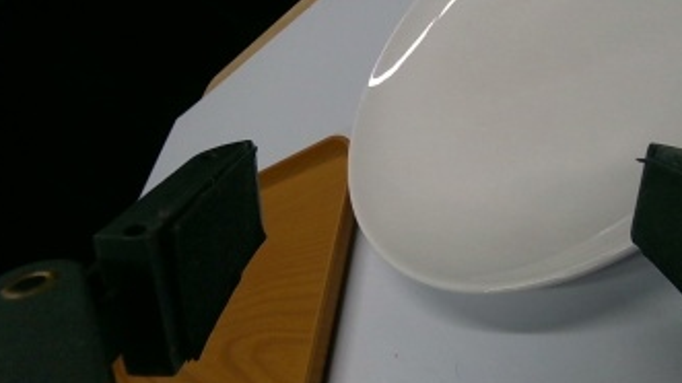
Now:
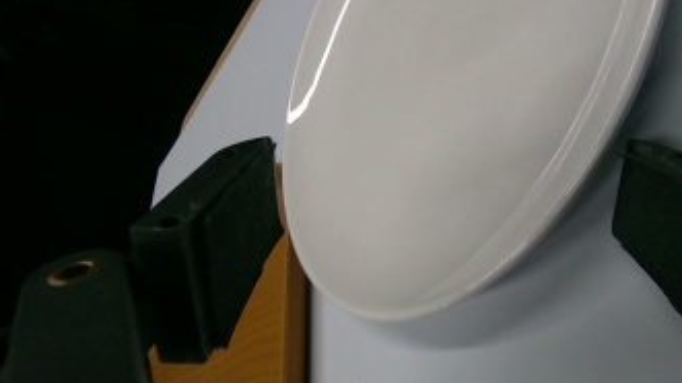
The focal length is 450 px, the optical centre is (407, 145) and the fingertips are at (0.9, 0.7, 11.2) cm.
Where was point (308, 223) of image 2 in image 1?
[370, 180]
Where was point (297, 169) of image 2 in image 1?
[369, 131]
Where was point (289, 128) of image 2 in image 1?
[368, 92]
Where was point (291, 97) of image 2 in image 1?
[376, 65]
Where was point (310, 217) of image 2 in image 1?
[373, 175]
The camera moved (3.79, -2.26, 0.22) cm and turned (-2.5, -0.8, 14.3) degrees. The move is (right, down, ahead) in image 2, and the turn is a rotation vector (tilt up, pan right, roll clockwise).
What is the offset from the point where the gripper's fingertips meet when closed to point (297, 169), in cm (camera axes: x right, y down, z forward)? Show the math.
In image 1: (369, 131)
Lens distortion: small
With the camera's turn undone = (369, 131) rotated by (2.5, 0.8, -14.3) degrees = (370, 121)
Shift in x = 370 − 297 = 73 px
Pixels from centre = 370 − 407 = -37 px
Depth = (focal length × move right − pixels from centre × move ahead) / shift = (450 × 3.79 − (-37) × 0.22) / 73 = (1705.5 − (-8.14)) / 73 = 1713.64 / 73 = 23.5 cm
Right of the camera = (x − centre x) × depth / focal length = (297 − 407) × 23.5 / 450 = -5.7 cm
Down from the camera = (y − centre y) × depth / focal length = (169 − 145) × 23.5 / 450 = 1.3 cm
Offset = (right, down, depth) − fingertips = (-5.7, 1.3, 23.5) − (0.9, 0.7, 11.2) = (-6.6, 0.6, 12.3) cm
Would the fingertips close on that exact spot? no
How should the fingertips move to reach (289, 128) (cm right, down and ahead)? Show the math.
In image 1: (368, 92)
Lens distortion: small
With the camera's turn undone = (368, 92) rotated by (2.5, 0.8, -14.3) degrees = (360, 83)
Shift in x = 360 − 289 = 71 px
Pixels from centre = 360 − 407 = -47 px
Depth = (focal length × move right − pixels from centre × move ahead) / shift = (450 × 3.79 − (-47) × 0.22) / 71 = (1705.5 − (-10.34)) / 71 = 1715.84 / 71 = 24.2 cm
Right of the camera = (x − centre x) × depth / focal length = (289 − 407) × 24.2 / 450 = -6.3 cm
Down from the camera = (y − centre y) × depth / focal length = (128 − 145) × 24.2 / 450 = -0.9 cm
Offset = (right, down, depth) − fingertips = (-6.3, -0.9, 24.2) − (0.9, 0.7, 11.2) = (-7.2, -1.6, 13.0) cm
Would the fingertips close on that exact spot? no
